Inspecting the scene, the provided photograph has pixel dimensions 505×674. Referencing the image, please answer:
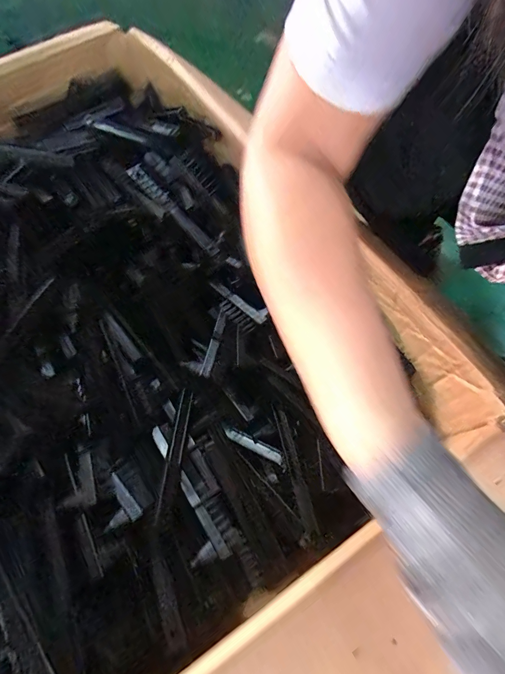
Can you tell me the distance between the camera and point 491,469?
0.939 feet

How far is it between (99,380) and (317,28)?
0.435m

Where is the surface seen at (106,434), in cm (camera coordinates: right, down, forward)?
(-18.0, 11.9, 43.9)

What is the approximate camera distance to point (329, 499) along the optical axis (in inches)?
15.48

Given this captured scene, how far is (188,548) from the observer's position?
392 mm

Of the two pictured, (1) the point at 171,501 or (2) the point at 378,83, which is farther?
(1) the point at 171,501

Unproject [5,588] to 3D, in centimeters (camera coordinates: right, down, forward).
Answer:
(-23.7, 24.1, 34.2)

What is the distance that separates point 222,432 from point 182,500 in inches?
3.93

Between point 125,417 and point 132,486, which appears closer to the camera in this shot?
point 132,486

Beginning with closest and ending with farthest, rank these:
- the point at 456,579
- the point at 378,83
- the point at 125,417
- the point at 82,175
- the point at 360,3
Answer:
the point at 456,579, the point at 360,3, the point at 378,83, the point at 125,417, the point at 82,175

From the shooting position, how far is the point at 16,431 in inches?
16.19

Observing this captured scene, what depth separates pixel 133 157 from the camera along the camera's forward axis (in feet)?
1.698

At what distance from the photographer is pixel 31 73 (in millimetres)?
503

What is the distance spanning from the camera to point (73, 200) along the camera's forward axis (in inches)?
19.62

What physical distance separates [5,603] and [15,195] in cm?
47.2

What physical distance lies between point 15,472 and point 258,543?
0.915ft

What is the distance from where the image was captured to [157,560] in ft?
1.250

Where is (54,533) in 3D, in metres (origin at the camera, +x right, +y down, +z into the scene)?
(-0.205, 0.203, 0.370)

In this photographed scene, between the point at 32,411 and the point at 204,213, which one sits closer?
the point at 32,411

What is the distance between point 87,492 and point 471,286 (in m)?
0.645

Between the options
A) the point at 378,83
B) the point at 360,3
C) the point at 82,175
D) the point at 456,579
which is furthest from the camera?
the point at 82,175

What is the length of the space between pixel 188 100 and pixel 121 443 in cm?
49.8

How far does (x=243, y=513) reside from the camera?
1.363 ft
